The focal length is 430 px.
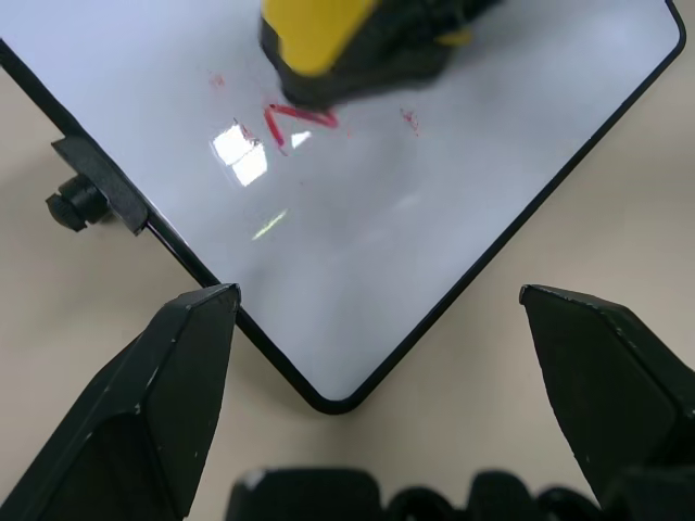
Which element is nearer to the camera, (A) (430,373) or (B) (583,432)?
(B) (583,432)

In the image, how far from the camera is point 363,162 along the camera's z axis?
0.156m

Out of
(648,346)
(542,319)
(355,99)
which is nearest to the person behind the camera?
(648,346)

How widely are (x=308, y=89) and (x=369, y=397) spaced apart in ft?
0.356

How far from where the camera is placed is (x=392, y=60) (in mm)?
136

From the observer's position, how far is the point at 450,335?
0.164 metres

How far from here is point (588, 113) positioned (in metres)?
0.198

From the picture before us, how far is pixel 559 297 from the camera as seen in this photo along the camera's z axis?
3.51 inches

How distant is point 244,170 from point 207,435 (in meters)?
0.087

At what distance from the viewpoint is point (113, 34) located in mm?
129

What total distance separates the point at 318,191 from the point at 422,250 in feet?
0.147

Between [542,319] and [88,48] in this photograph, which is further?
[88,48]

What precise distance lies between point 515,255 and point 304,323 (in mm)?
93

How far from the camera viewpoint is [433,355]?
0.529ft

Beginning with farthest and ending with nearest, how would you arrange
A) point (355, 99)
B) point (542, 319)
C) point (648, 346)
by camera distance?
point (355, 99) > point (542, 319) > point (648, 346)

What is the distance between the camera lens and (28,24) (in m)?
0.121

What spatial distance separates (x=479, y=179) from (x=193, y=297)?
0.419 ft

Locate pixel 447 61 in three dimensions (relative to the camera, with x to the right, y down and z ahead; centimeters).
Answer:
(3.9, -7.9, 16.5)

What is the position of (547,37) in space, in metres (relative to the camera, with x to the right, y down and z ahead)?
(0.090, -0.101, 0.189)

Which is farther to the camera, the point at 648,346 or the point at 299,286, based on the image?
the point at 299,286

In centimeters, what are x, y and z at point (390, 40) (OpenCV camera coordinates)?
(1.3, -6.6, 12.5)

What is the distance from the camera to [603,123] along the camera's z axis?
202mm

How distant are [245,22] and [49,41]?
59mm
